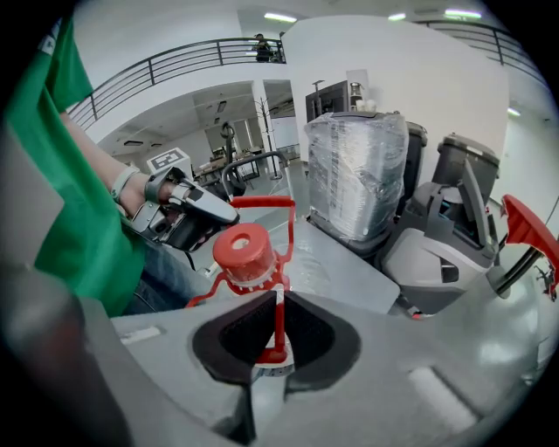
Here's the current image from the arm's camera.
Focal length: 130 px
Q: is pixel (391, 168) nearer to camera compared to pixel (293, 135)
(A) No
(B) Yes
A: (B)
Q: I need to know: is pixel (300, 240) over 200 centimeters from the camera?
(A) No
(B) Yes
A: (A)
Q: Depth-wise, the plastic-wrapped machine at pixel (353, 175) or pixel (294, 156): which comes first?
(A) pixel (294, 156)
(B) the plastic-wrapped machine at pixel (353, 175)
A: (B)
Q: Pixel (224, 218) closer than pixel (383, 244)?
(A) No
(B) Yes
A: (B)
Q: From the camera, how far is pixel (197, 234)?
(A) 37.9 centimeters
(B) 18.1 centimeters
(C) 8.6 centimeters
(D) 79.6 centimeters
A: (B)
